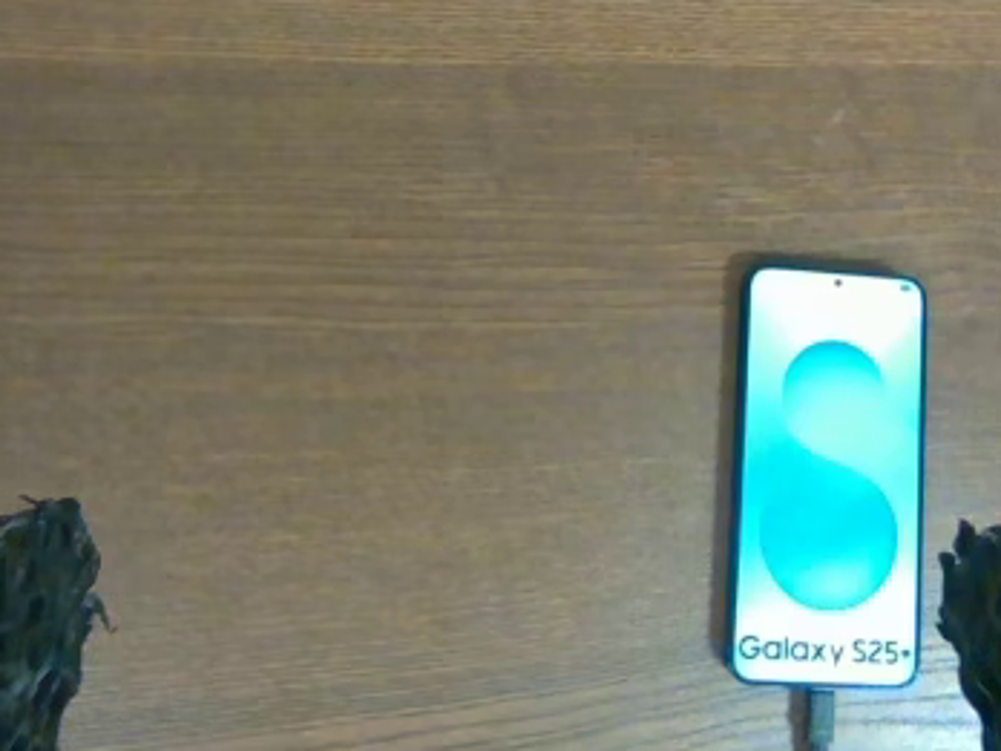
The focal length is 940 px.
Input: Please tell me how long the slim blue-screened smartphone is.
Output: 6.3 inches
Input: How wide is the slim blue-screened smartphone from the gripper's point of view?
Output: 2.9 inches
Input: Depth reading at the slim blue-screened smartphone?
Output: 14.6 inches
